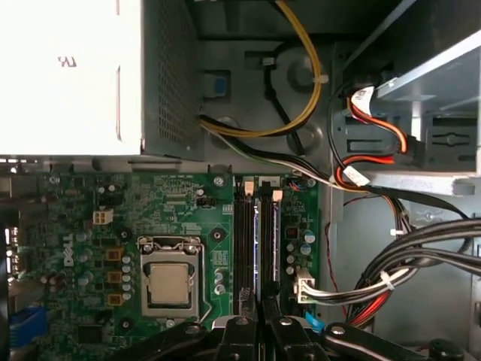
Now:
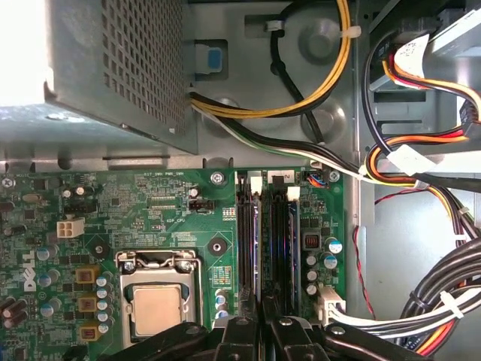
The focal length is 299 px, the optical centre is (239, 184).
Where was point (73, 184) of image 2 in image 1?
[104, 182]
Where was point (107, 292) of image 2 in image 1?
[130, 268]
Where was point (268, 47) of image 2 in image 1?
[263, 78]
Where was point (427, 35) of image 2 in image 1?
[372, 87]
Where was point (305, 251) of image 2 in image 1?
[286, 240]
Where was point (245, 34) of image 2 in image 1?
[244, 66]
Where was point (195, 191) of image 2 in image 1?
[201, 191]
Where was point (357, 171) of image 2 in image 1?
[328, 180]
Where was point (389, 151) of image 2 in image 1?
[344, 168]
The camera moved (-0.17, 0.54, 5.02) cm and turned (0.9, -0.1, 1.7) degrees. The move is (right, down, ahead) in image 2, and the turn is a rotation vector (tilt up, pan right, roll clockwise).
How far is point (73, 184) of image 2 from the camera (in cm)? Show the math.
Match in image 1: (104, 182)
Lens distortion: small
With the camera's turn undone = (104, 182) rotated by (-0.9, 0.1, -1.7) degrees = (105, 191)
Disparity in x = 105 - 73 = 32 px
Pixels from centre = 105 - 239 = -134 px
Depth = (focal length * move right - pixels from centre * move ahead) / disparity = (299 * (-0.17) - (-134) * 5.02) / 32 = (-50.83 - (-672.68)) / 32 = 621.85 / 32 = 19.4 cm
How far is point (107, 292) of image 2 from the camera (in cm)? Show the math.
Match in image 1: (130, 268)
Lens distortion: small
With the camera's turn undone = (130, 268) rotated by (-0.9, 0.1, -1.7) degrees = (133, 276)
Disparity in x = 133 - 107 = 26 px
Pixels from centre = 133 - 239 = -106 px
Depth = (focal length * move right - pixels from centre * move ahead) / disparity = (299 * (-0.17) - (-106) * 5.02) / 26 = (-50.83 - (-532.12)) / 26 = 481.29 / 26 = 18.5 cm
